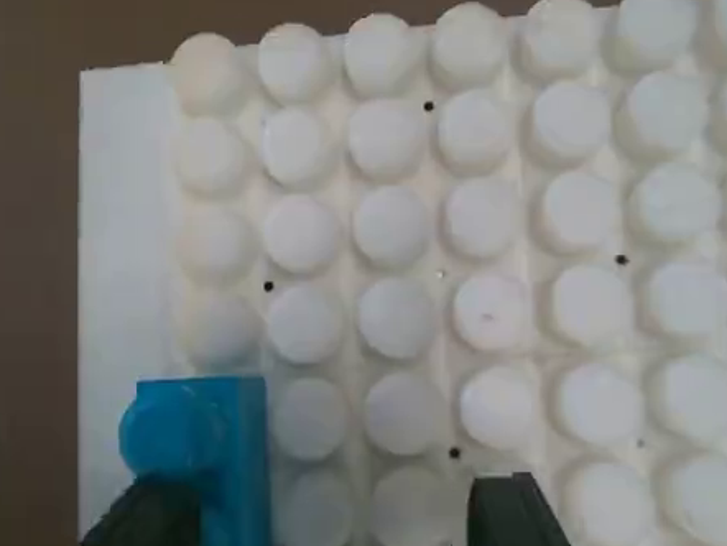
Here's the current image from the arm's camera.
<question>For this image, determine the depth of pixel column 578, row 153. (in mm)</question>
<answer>212 mm</answer>
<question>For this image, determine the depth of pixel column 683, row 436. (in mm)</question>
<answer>198 mm</answer>
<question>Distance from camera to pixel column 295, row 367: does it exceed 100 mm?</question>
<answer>yep</answer>
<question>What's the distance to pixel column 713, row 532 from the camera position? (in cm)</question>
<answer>19.0 cm</answer>
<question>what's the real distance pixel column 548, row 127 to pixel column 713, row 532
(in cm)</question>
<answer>13.9 cm</answer>
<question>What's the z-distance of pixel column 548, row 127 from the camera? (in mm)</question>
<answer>214 mm</answer>
